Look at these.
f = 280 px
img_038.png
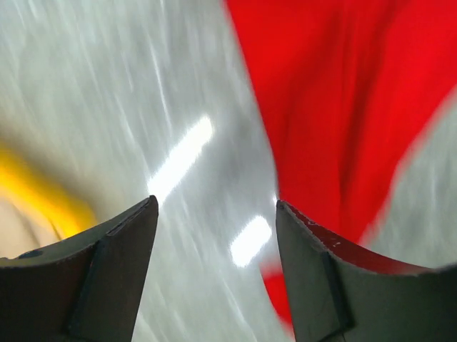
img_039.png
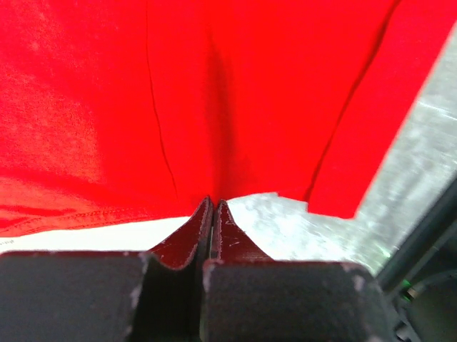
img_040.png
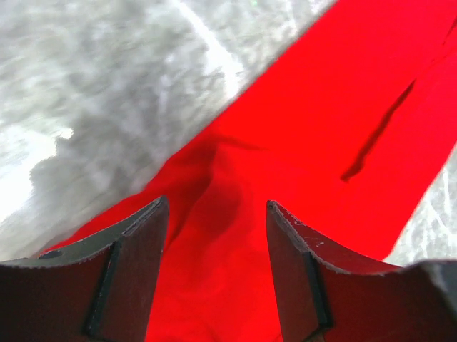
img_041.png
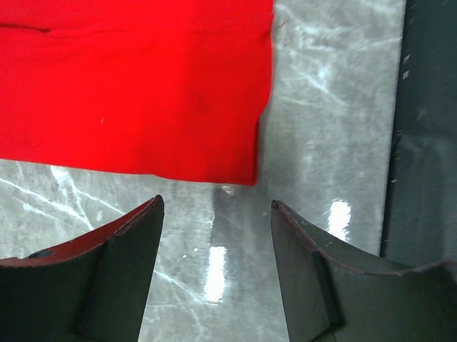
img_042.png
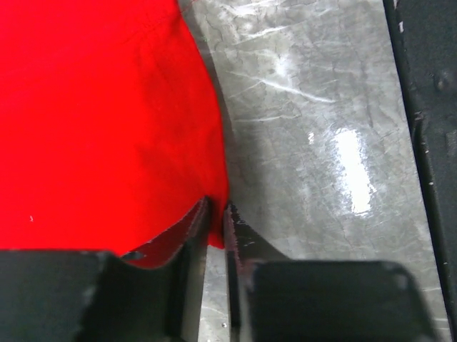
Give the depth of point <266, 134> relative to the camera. 144 mm.
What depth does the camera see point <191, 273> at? 87 mm.
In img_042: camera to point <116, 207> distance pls 157 mm.
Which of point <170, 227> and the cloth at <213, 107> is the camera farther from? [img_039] Point <170, 227>.
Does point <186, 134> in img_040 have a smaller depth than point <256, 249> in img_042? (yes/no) No.
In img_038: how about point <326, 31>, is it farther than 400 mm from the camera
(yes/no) No.
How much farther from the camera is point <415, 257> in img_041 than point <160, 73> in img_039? 41 mm.
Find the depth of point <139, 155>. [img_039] 162 mm.
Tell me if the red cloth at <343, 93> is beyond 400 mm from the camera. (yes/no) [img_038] No.
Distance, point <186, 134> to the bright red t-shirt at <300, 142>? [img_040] 98 mm.
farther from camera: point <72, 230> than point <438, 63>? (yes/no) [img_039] Yes.
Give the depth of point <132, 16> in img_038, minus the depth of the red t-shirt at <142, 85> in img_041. 53 mm.
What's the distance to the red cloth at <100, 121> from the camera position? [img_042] 149 mm.
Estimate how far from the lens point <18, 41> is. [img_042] 147 mm.
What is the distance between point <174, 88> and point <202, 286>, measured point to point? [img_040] 150 mm.
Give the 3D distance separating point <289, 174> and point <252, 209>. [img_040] 45 mm.
